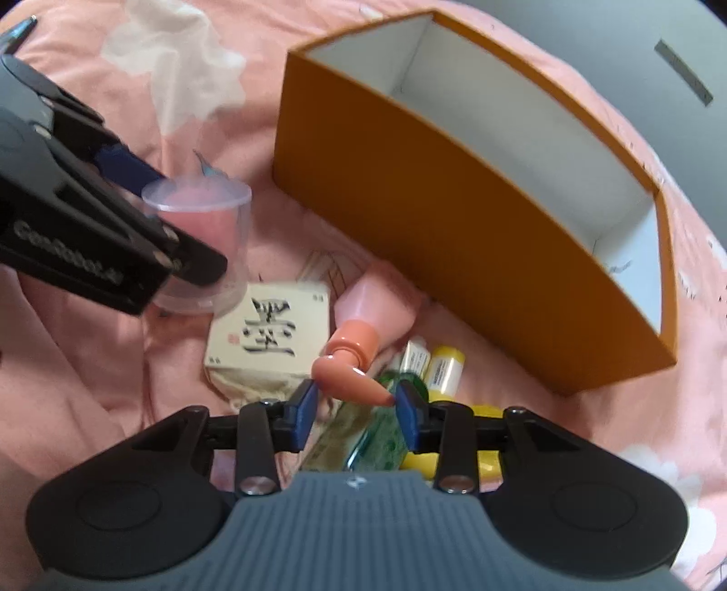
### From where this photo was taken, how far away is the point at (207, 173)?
Roughly 7.7 inches

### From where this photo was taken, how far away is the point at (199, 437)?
Roughly 2.9 inches

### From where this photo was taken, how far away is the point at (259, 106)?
Roughly 8.0 inches

